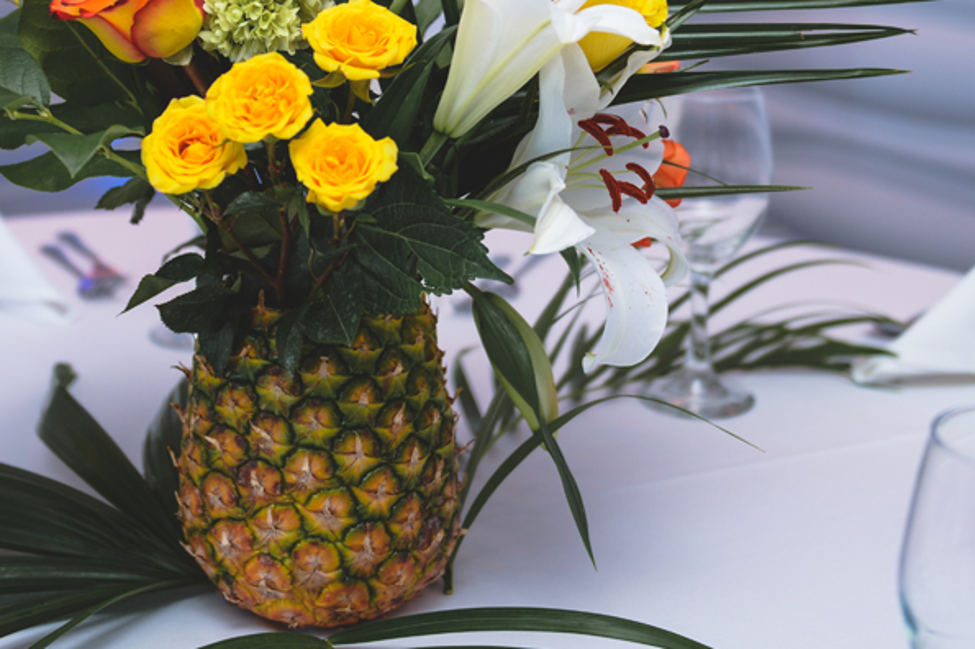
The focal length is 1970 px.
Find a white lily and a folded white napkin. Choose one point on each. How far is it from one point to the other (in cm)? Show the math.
White lily: pixel (597, 202), depth ≈ 89.4 cm
Folded white napkin: pixel (970, 341), depth ≈ 114.5 cm
Offset in the image plane ≈ 26.3 cm
Depth offset = 114.5 - 89.4 = 25.1 cm
Distance = sqrt(offset in the image plane^2 + depth offset^2) = sqrt(26.3^2 + 25.1^2) = 36.4 cm
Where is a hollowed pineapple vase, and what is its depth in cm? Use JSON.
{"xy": [323, 472], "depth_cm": 86.7}
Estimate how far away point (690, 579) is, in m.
0.93
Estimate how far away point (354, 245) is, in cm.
85.1
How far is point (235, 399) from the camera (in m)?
0.88
